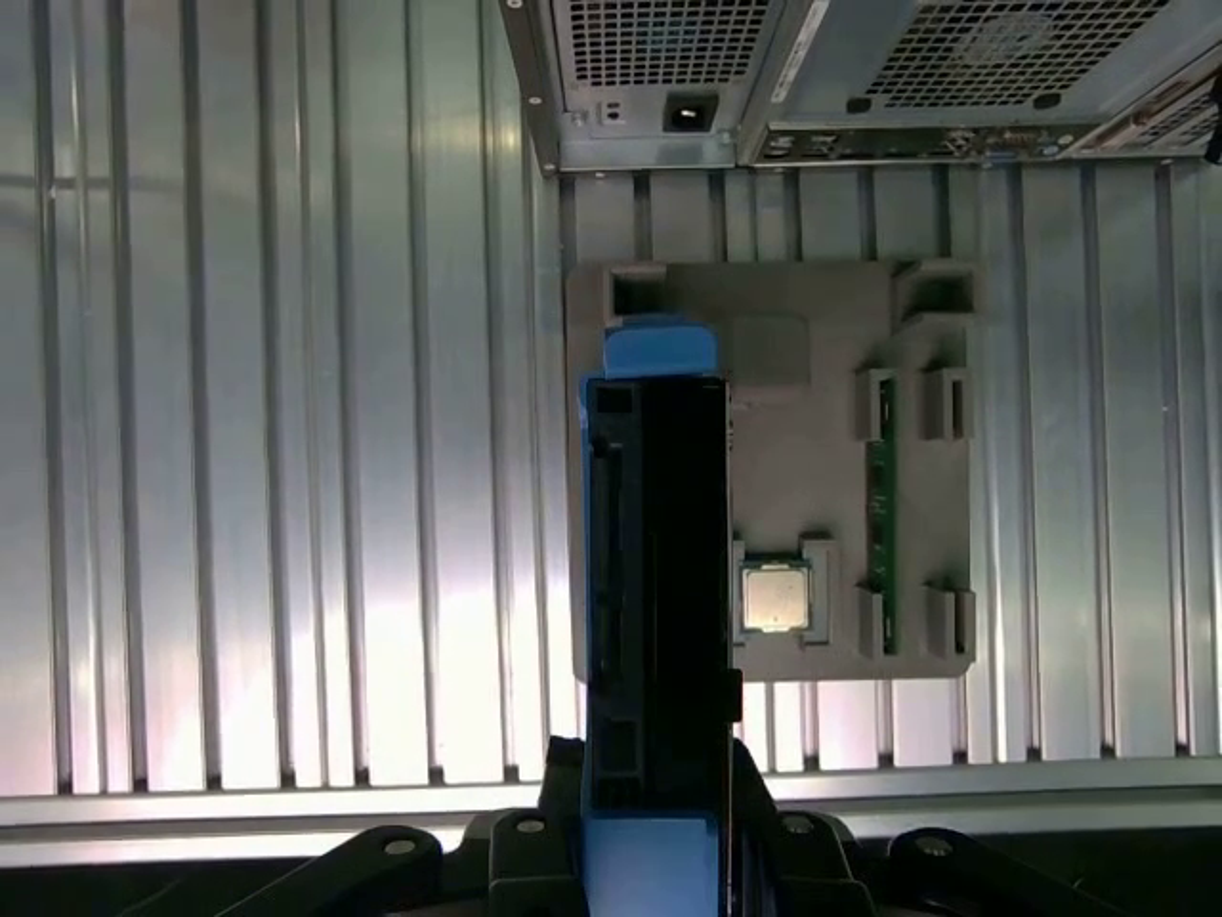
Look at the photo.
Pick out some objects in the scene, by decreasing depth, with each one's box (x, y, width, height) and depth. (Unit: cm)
- green RAM module: [867, 378, 30, 277]; 37.5 cm
- metal computer case: [502, 0, 720, 172]; 32.7 cm

